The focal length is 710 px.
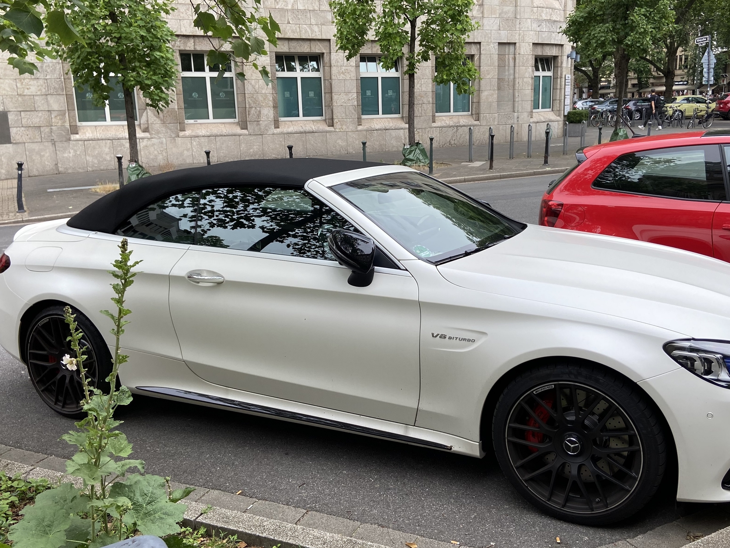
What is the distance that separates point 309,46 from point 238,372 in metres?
21.7

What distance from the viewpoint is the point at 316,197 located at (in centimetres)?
392

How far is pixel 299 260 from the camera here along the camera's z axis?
384 centimetres

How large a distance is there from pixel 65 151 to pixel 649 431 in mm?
21379

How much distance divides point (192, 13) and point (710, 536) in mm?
22456

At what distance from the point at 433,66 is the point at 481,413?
24.1 meters

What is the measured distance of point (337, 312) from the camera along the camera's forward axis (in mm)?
3673

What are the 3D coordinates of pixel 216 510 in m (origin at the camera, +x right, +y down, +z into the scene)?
(-0.68, 1.08, 3.30)

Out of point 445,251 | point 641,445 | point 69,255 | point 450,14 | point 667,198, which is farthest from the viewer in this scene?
point 450,14

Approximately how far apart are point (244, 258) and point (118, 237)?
3.35 ft

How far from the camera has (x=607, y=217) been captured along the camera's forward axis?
575 centimetres

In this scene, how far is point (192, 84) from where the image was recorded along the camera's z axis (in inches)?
912

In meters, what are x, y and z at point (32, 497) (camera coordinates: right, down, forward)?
(-1.59, 1.07, 3.49)

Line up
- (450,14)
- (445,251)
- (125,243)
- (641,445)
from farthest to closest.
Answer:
(450,14) → (445,251) → (641,445) → (125,243)

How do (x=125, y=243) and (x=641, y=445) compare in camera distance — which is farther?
(x=641, y=445)

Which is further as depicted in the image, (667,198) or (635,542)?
(667,198)

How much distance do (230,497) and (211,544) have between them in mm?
423

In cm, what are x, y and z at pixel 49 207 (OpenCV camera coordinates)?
(-680, -143, 1559)

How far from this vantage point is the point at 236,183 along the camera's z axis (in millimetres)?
4221

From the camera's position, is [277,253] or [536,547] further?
[277,253]

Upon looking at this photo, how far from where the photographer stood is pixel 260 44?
4345 millimetres

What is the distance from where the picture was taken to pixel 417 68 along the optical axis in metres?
22.5

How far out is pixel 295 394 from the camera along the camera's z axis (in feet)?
12.8
